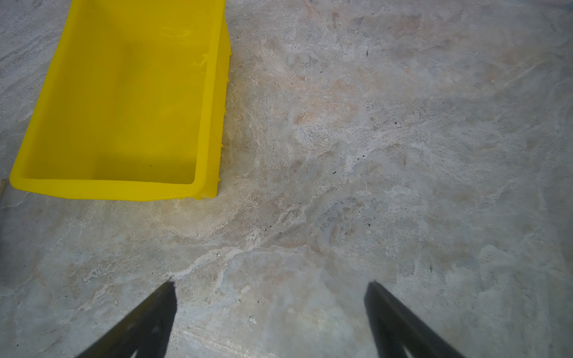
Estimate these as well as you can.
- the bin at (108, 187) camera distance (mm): 181
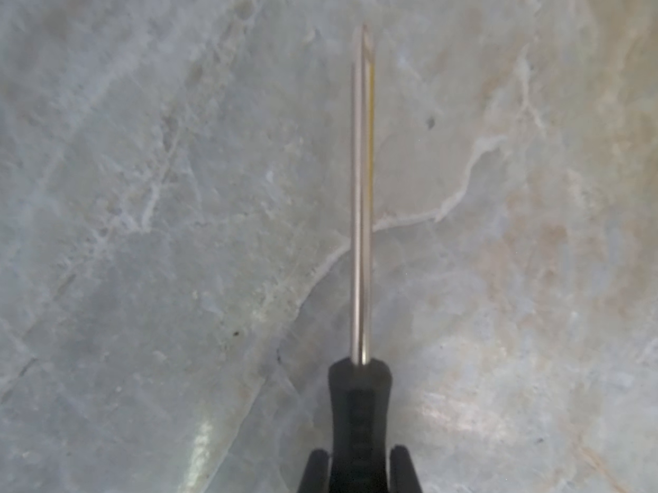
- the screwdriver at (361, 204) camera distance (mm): 95
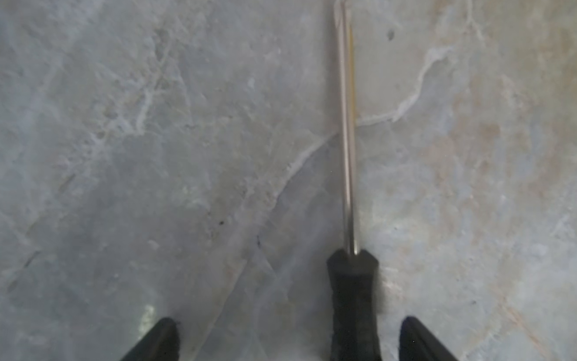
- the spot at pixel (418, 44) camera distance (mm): 91
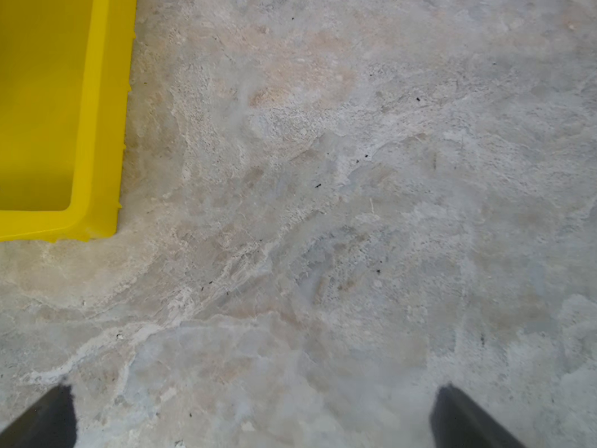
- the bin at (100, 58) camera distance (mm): 210
